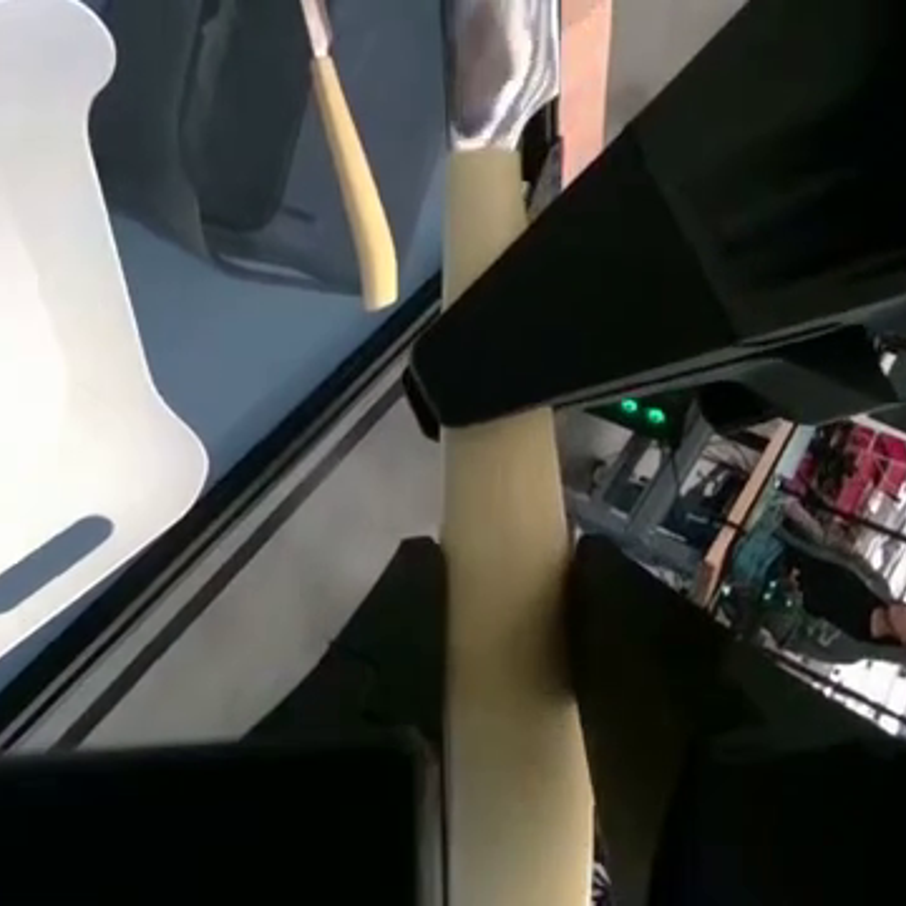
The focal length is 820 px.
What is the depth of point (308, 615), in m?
2.31
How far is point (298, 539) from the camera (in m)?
2.12
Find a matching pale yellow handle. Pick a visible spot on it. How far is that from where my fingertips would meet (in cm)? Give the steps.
Where the fingertips would meet: pixel (498, 588), depth ≈ 10.9 cm
Matching pale yellow handle: pixel (361, 197), depth ≈ 36.1 cm
Ahead = object depth - fingertip depth = 36.1 - 10.9 = 25.2 cm
Right of the fingertips ≈ -3.6 cm
Down from the fingertips ≈ -12.9 cm
Distance = √(ahead² + right² + down²) = √(25.2² + (-3.6)² + (-12.9)²) = 28.5 cm
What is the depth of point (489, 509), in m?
0.10
